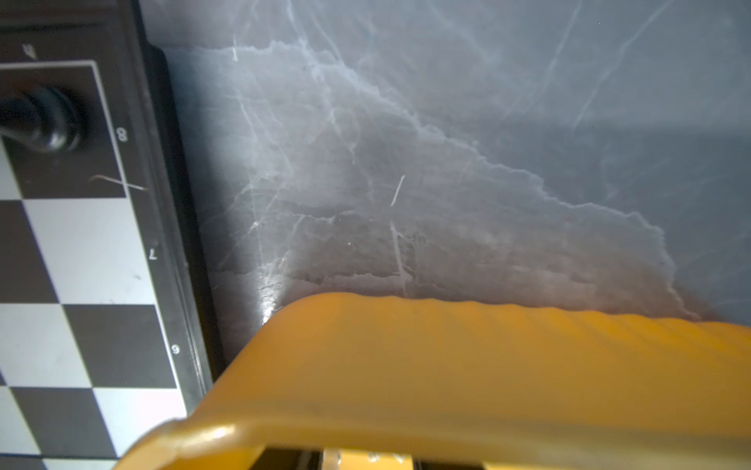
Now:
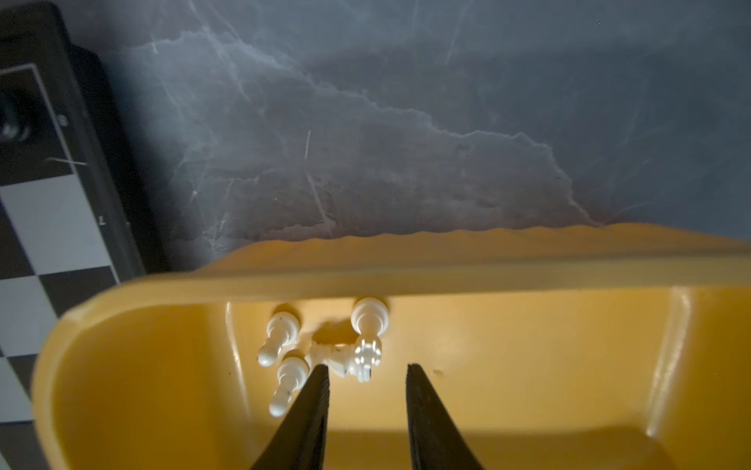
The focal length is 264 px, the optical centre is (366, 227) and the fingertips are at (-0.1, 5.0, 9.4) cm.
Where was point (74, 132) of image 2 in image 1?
[136, 150]
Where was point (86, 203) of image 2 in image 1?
[136, 232]
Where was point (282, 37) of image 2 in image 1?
[392, 67]
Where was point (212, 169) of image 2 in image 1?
[282, 202]
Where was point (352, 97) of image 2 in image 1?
[459, 147]
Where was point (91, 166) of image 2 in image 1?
[151, 193]
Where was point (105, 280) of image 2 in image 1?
[145, 319]
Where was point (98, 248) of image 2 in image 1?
[143, 284]
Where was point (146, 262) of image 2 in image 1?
[199, 306]
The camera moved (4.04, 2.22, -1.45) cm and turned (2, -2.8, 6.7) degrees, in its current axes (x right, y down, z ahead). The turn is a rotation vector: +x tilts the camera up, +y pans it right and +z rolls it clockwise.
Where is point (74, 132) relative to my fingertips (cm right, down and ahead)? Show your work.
Match in image 1: (136, 150)
Lens distortion: small
Without the rotation = (136, 150) rotated by (-2, 2.8, -6.7) degrees = (153, 188)
Shift in x = 153 − 74 = 79 px
Pixels from centre = 153 − 366 = -213 px
Depth = (focal length × move right − pixels from centre × move ahead) ÷ shift = (264 × 4.04 − (-213) × (-1.45)) ÷ 79 = (1066.56 − 308.85) ÷ 79 = 757.71 ÷ 79 = 9.6 cm
Right of the camera ≈ -10.7 cm
Down from the camera ≈ -3.3 cm
From the fingertips = (right, down, depth) − fingertips = (-10.7, -3.3, 9.6) − (-0.1, 5.0, 9.4) = (-10.6, -8.3, 0.2) cm
Between the fingers? no
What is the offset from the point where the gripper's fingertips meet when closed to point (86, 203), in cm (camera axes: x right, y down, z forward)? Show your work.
Match in image 1: (136, 232)
Lens distortion: small
Without the rotation = (136, 232) rotated by (-2, 2.8, -6.7) degrees = (160, 266)
Shift in x = 160 − 86 = 74 px
Pixels from centre = 160 − 366 = -206 px
Depth = (focal length × move right − pixels from centre × move ahead) ÷ shift = (264 × 4.04 − (-206) × (-1.45)) ÷ 74 = (1066.56 − 298.7) ÷ 74 = 767.86 ÷ 74 = 10.4 cm
Right of the camera = (x − centre x) × depth ÷ focal length = (86 − 366) × 10.4 ÷ 264 = -11.0 cm
Down from the camera = (y − centre y) × depth ÷ focal length = (203 − 227) × 10.4 ÷ 264 = -0.9 cm
From the fingertips = (right, down, depth) − fingertips = (-11.0, -0.9, 10.4) − (-0.1, 5.0, 9.4) = (-10.9, -5.9, 1.0) cm
Between the fingers? no
